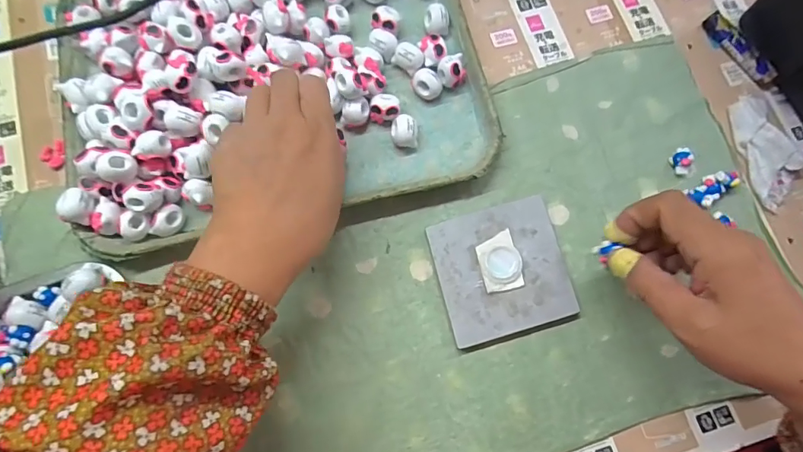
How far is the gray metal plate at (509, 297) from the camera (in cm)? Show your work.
Edges: (441, 292), (563, 255)
Physical size ~ 9.9 cm
Apparent size = sqrt((563 - 441)**2 + (292 - 255)**2) = 127 px
Focal length ~ 440 px
Distance from the camera = focal length * physical size / apparent size = 440 * 9.9 / 127 = 34.3 cm
